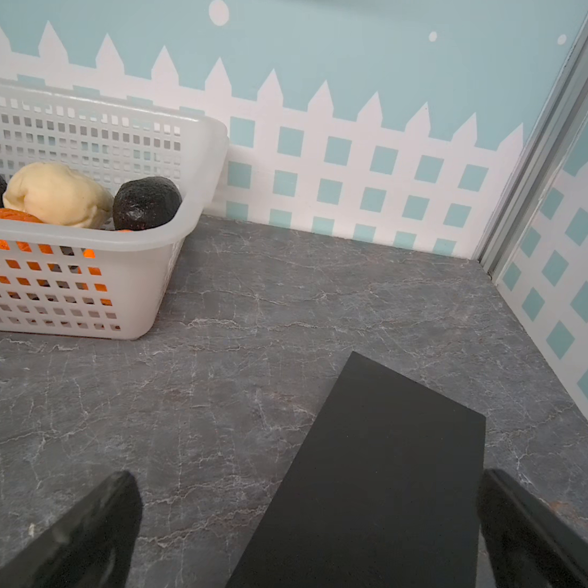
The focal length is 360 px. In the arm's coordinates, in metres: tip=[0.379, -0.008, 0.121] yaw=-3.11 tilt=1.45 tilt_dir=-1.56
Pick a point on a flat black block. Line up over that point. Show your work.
Flat black block: at (370, 485)
Where the gripper would land: below the picture
Gap right in the picture ≈ 0.050 m
Gap up in the picture ≈ 0.055 m
Picture right, in the arm's axes = (cos(yaw), sin(yaw)) = (cos(-3.11), sin(-3.11)) = (-1.000, -0.032)
Picture up, in the arm's axes = (-sin(yaw), cos(yaw)) = (0.032, -1.000)
Move = gap right × picture right + gap up × picture up = 0.050 × (-1.000, -0.032) + 0.055 × (0.032, -1.000) = (-0.048, -0.057) m
New position = tip + move = (0.379, -0.008) + (-0.048, -0.057) = (0.331, -0.065) m
Distance to move = √((-0.048)² + (-0.057)²) = 0.075 m
Lined up before moving (within 0.02 m)? 0.075 ≥ 0.02, so no
